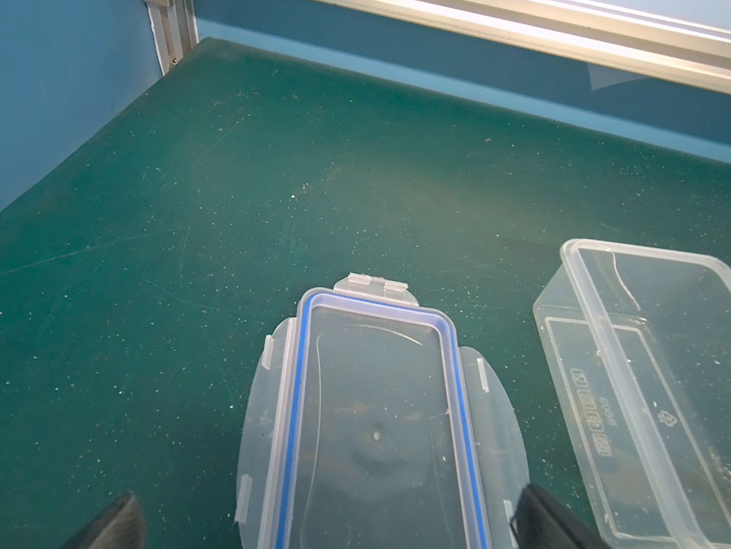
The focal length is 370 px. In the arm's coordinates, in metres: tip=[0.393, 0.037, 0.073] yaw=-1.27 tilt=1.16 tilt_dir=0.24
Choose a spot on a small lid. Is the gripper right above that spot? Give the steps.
Small lid: pixel (370, 432)
Going straight down, the gripper lands at: (307, 537)
Offset right in the image ≈ 0.027 m
Offset up in the image ≈ 0.038 m
Image right, in the arm's axes = (cos(yaw), sin(yaw)) = (cos(-1.27), sin(-1.27)) = (0.296, -0.955)
Image up, in the arm's axes = (-sin(yaw), cos(yaw)) = (0.955, 0.296)
Move = offset right · image right + offset up · image up = 0.027 · (0.296, -0.955) + 0.038 · (0.955, 0.296) = (0.044, -0.015) m
New position = tip + move = (0.393, 0.037) + (0.044, -0.015) = (0.437, 0.022) m
Length of the move = √(0.044² + (-0.015)²) = 0.046 m
Lined up (within 0.02 m)? 0.046 ≥ 0.02, so no
